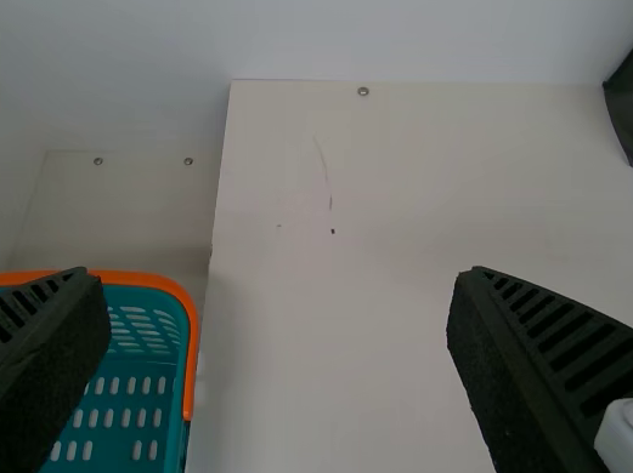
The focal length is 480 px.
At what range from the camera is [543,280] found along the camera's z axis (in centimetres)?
48.3

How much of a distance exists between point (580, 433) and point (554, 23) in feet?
1.952

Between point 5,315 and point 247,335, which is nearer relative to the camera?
point 5,315

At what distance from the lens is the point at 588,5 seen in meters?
0.522

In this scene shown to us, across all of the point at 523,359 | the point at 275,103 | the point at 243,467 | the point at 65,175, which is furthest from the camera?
the point at 65,175

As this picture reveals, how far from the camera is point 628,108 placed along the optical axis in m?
0.561

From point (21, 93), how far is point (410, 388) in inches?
24.70

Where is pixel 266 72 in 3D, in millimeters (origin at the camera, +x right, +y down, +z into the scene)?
(-64, -211, 608)

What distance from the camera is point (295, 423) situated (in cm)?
41.2

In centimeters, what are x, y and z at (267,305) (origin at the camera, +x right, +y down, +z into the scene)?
(-4.8, 6.7, 46.4)

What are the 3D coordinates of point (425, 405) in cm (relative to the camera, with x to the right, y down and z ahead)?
(9.7, 15.1, 42.1)

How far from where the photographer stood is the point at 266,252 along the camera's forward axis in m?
0.492

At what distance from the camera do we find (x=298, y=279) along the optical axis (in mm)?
478

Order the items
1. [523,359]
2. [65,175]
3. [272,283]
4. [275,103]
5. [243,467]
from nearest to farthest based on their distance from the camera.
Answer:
[523,359] < [243,467] < [272,283] < [275,103] < [65,175]

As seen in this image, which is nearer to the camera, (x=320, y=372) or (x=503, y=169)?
(x=320, y=372)

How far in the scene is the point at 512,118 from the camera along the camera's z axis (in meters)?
0.588

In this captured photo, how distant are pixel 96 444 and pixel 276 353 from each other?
0.197 meters

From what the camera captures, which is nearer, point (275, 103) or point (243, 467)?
point (243, 467)

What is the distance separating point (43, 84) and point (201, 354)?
1.464 feet

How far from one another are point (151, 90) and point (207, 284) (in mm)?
316

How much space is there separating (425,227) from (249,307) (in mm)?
205

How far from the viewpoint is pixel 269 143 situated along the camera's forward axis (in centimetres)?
56.4

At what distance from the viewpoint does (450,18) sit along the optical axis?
21.16 inches
